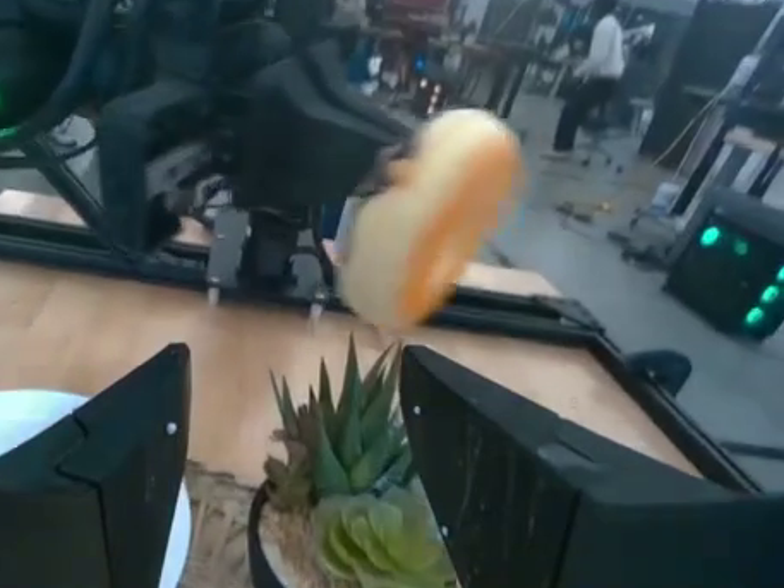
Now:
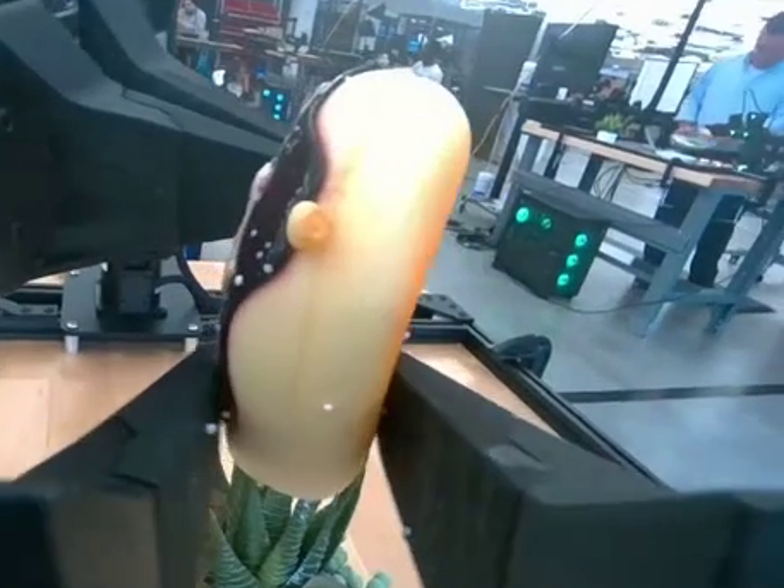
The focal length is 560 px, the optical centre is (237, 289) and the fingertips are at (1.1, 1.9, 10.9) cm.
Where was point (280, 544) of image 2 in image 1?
[370, 452]
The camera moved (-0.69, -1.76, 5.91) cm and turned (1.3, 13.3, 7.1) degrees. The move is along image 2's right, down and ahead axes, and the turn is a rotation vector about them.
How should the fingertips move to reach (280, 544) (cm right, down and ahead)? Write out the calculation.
Same point in image 1: (370, 452)
Lens distortion: small
With the camera's turn undone = (370, 452) rotated by (-1.3, -13.3, -7.1) degrees = (258, 451)
Shift in y = 451 - 544 = -93 px
Pixels from centre = 451 - 289 = 162 px
Depth = (focal length * move down - pixels from centre * move ahead) / shift = (560 * (-1.76) - 162 * 5.91) / (-93) = (-985.6 - 957.42) / (-93) = -1943.02 / (-93) = 20.9 cm
Right of the camera = (x - centre x) * depth / focal length = (280 - 237) * 20.9 / 560 = 1.6 cm
Down from the camera = (y - centre y) * depth / focal length = (544 - 289) * 20.9 / 560 = 9.5 cm
From the fingertips = (right, down, depth) - fingertips = (1.6, 9.5, 20.9) - (1.1, 1.9, 10.9) = (0.5, 7.6, 10.0) cm
Between the fingers? no
